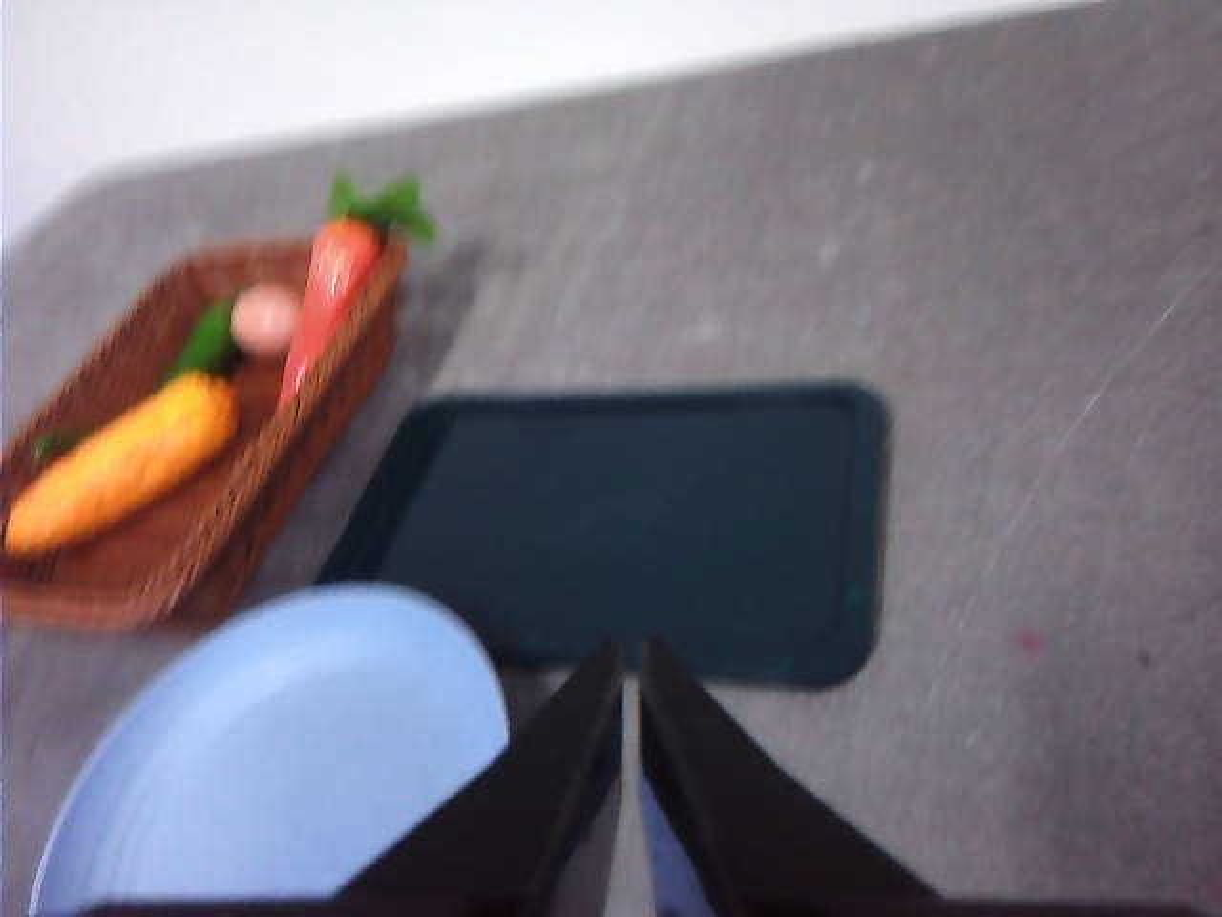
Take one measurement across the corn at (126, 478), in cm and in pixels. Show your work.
Physical span ≈ 5.0 cm
Edge pixels: (96, 432), (145, 507)
Span in pixels = √((145 − 96)² + (507 − 432)²) = 90 px
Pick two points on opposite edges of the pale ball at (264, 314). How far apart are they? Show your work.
Physical span ≈ 4.8 cm
Edge pixels: (256, 356), (271, 283)
Span in pixels = √((271 − 256)² + (356 − 283)²) = 75 px
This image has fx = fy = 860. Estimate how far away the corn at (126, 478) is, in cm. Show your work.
Depth = focal length × physical span ÷ span in pixels = 860 × 5.0 ÷ 90 = 47.8 cm
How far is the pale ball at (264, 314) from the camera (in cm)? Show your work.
Depth = focal length × physical span ÷ span in pixels = 860 × 4.8 ÷ 75 = 55.0 cm
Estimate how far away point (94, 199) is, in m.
0.92
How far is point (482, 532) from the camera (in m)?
0.43
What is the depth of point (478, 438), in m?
0.47
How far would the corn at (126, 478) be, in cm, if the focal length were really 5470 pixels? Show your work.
Depth = focal length × physical span ÷ span in pixels = 5470 × 5.0 ÷ 90 = 303.9 cm
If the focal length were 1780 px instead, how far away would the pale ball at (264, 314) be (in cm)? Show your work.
Depth = focal length × physical span ÷ span in pixels = 1780 × 4.8 ÷ 75 = 113.9 cm
